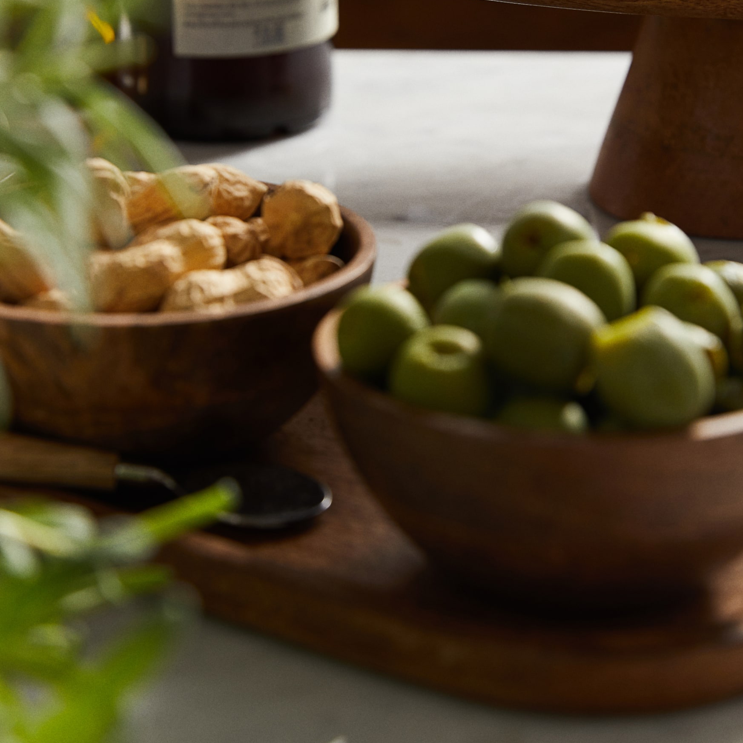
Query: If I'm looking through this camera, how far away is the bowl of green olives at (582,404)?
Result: 53.2 cm.
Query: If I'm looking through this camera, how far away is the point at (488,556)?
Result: 52.5 cm.
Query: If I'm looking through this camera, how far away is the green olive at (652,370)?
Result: 50.7 cm.
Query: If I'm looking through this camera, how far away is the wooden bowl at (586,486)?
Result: 50.8 cm.
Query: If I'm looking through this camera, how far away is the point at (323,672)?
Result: 55.0 cm.
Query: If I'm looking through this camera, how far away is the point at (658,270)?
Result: 56.5 cm.
